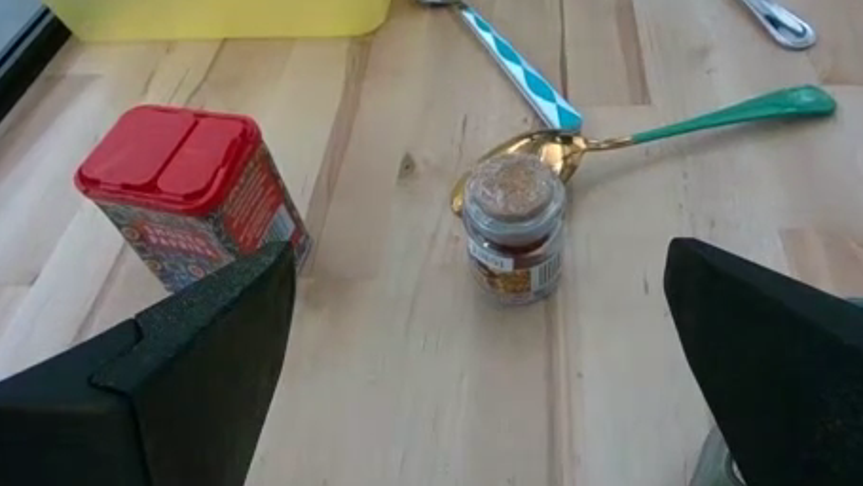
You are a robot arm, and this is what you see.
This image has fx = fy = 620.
Camera's view: is rightward or leftward the way to push the teal handle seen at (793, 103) so it ends up touching the lid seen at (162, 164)?

leftward

Reading this image like a line of Arabic text, which would you reach first, the teal handle or the lid?

the teal handle

